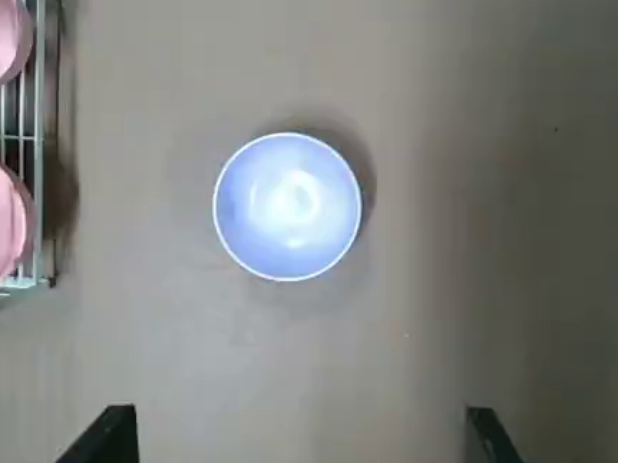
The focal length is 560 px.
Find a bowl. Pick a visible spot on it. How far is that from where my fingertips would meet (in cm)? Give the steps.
Where the fingertips would meet: at (304, 416), depth ~ 15.6 cm
Bowl: at (288, 205), depth ~ 55.0 cm
Forward = object depth - fingertip depth = 55.0 - 15.6 = 39.4 cm
Right of the fingertips ~ -3.6 cm
Down from the fingertips ~ -8.0 cm
Straight-line distance = sqrt(forward**2 + right**2 + down**2) = sqrt(39.4**2 + (-3.6)**2 + (-8.0)**2) = 40.4 cm
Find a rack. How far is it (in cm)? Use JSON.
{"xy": [2, 121], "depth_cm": 54.5}
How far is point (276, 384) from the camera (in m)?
0.577
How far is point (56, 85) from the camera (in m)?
0.552
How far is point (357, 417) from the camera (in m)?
0.578
